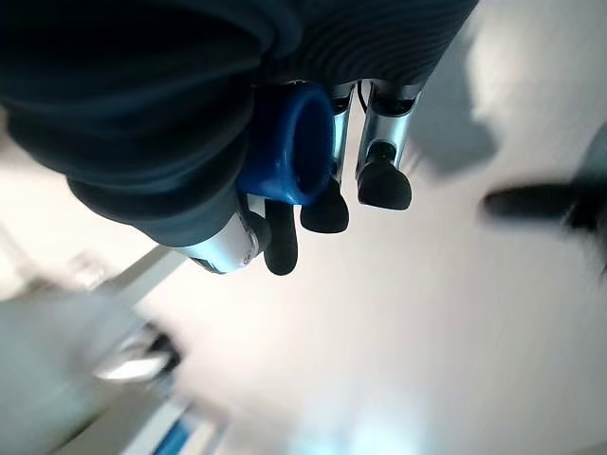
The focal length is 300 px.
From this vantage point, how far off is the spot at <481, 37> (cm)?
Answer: The camera is 36.8 centimetres from the spot at <481, 37>.
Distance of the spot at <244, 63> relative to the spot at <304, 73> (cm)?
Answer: Approximately 5.0 centimetres.
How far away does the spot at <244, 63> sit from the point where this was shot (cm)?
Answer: The camera is 5.3 centimetres from the spot at <244, 63>.
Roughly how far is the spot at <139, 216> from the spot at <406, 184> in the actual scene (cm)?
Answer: Just about 10.2 centimetres.
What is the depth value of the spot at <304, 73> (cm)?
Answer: I'd say 9.6 centimetres.
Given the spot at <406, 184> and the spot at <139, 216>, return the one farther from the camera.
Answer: That's the spot at <406, 184>.
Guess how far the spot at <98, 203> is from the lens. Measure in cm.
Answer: It's about 6.2 centimetres away.
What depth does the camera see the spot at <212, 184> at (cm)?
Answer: It's 6.4 centimetres away.
